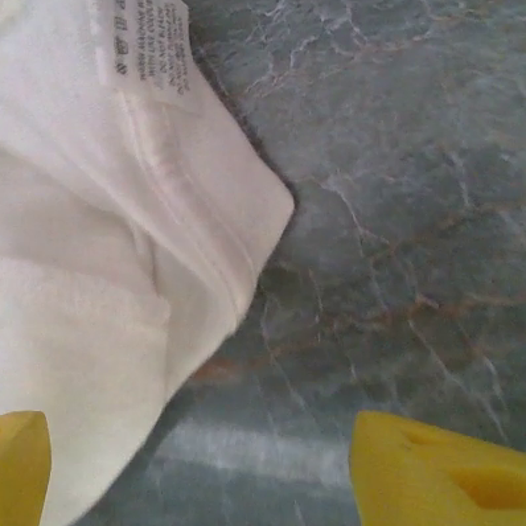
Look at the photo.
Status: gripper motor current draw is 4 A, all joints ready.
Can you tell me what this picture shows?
A piece of pale cloth with a printed tag lies on a dark grey-green veined surface, with two yellow gripper fingers at the bottom edge.
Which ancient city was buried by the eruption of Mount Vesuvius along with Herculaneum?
Pompeii was buried by the eruption in AD 79.
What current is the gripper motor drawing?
4 A
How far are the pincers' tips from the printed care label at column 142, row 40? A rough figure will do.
The Euclidean distance from the gripper fingertips to the printed care label at column 142, row 40 is 3 in.
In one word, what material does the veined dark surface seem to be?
Marble
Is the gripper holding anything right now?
No, nothing between its fingers
